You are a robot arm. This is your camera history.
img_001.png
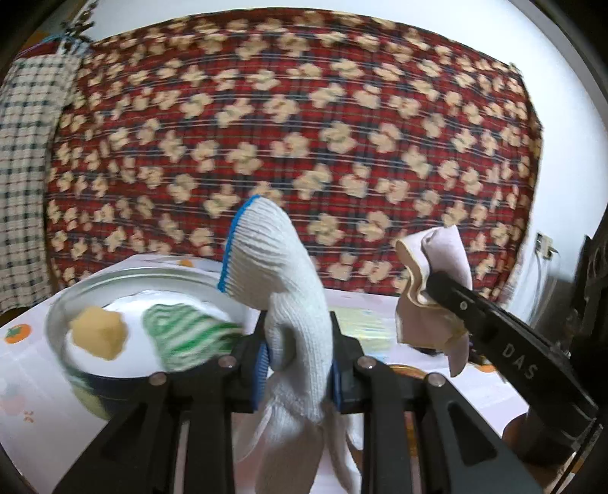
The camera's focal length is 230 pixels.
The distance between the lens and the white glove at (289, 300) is 3.8 in.
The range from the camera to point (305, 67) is 16.2 in.
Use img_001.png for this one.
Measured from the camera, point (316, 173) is 18.5 in away.
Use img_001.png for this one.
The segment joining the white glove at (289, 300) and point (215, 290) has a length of 11.1 in.
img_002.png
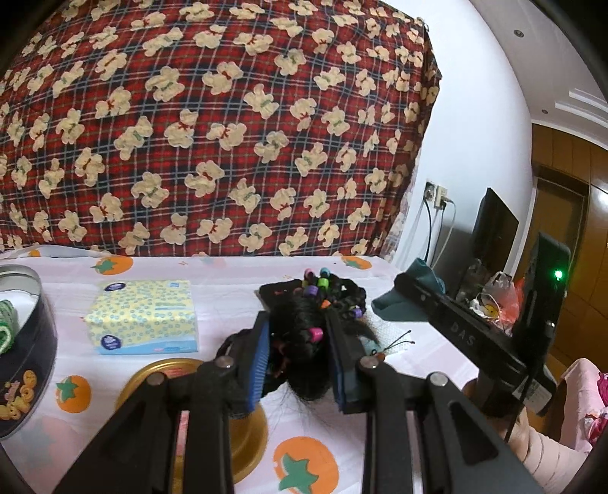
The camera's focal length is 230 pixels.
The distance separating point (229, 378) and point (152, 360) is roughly 7.9 in.
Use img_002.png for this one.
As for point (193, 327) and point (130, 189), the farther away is point (130, 189).
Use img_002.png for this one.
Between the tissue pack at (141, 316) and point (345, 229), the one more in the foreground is the tissue pack at (141, 316).
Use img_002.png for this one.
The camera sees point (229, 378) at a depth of 2.8 in.
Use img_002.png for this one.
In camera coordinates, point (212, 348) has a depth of 9.8 in.
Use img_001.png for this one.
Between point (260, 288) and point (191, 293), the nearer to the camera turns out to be point (260, 288).
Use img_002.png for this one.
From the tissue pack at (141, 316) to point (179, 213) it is 11.0 in.
